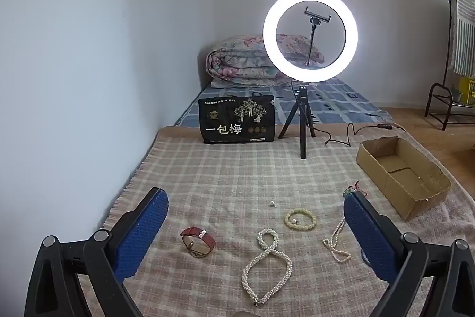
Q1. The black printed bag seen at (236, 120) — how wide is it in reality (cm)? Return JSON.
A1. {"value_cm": 14.5}

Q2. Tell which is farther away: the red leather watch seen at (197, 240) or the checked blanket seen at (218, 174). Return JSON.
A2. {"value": "checked blanket"}

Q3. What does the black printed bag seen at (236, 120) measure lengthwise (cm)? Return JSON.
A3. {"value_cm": 23.5}

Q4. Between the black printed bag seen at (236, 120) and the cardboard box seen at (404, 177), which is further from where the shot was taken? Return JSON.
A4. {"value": "black printed bag"}

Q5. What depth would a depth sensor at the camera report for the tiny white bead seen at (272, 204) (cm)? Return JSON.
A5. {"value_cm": 43.5}

